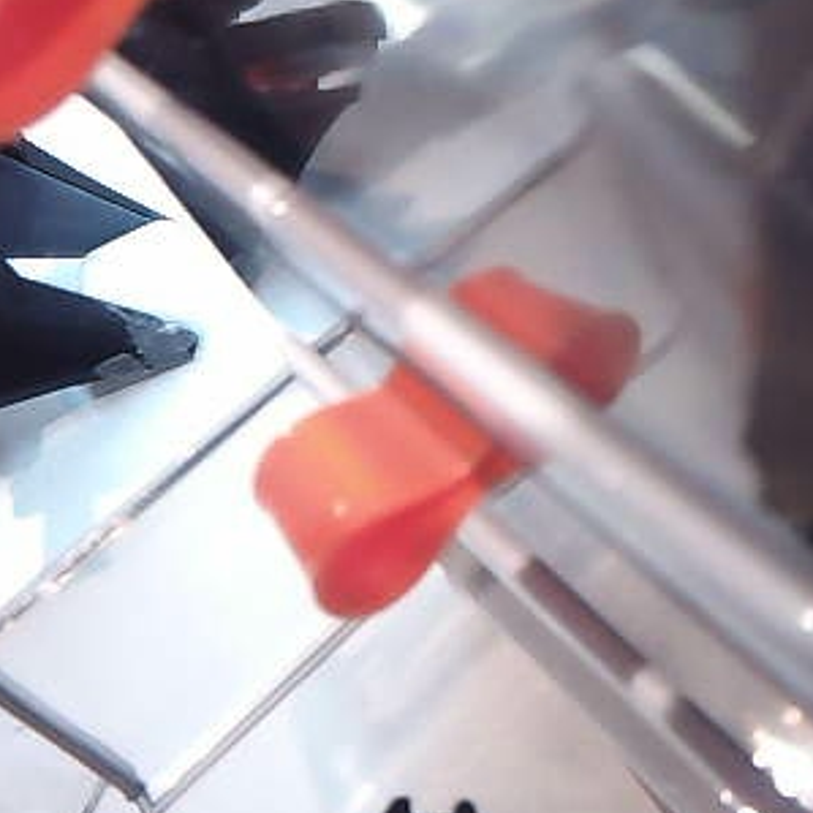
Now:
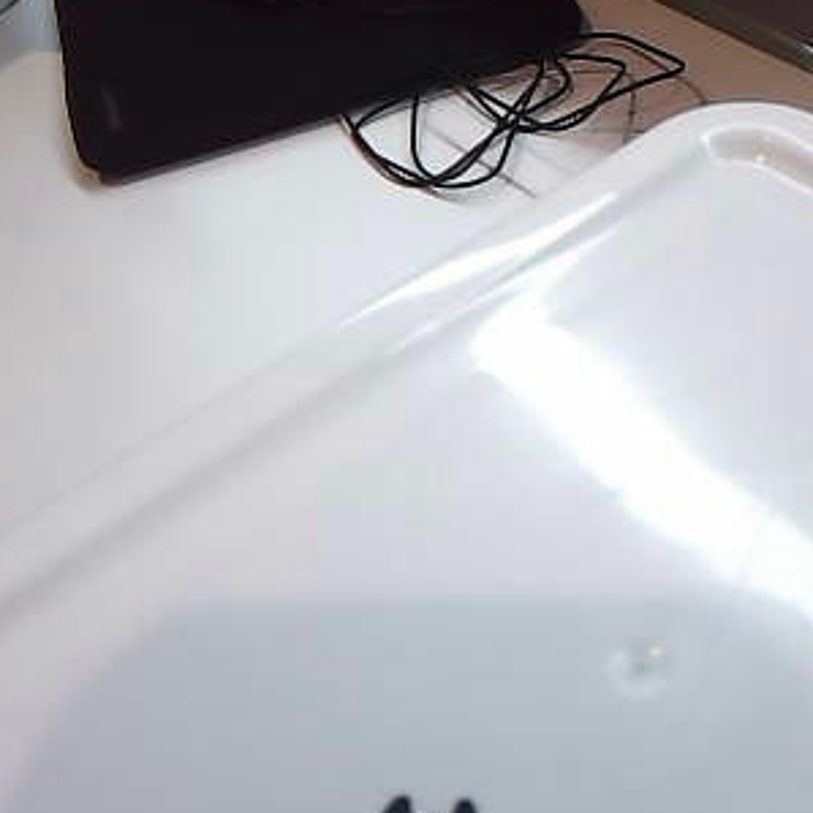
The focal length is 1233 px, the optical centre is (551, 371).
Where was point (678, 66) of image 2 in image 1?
out of view
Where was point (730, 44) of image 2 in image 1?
out of view
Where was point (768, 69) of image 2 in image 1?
out of view
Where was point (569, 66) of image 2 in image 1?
out of view
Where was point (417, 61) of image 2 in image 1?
out of view
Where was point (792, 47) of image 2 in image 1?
out of view
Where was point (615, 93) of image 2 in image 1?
out of view
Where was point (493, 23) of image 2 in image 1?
out of view
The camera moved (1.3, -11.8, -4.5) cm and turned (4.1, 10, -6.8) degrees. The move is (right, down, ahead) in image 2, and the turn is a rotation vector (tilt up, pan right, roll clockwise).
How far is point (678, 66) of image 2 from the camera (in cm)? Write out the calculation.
Same point in image 1: out of view, so can't triangulate
Estimated depth ≈ 66.8 cm
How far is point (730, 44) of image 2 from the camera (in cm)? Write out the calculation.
Same point in image 1: out of view, so can't triangulate
Estimated depth ≈ 67.8 cm
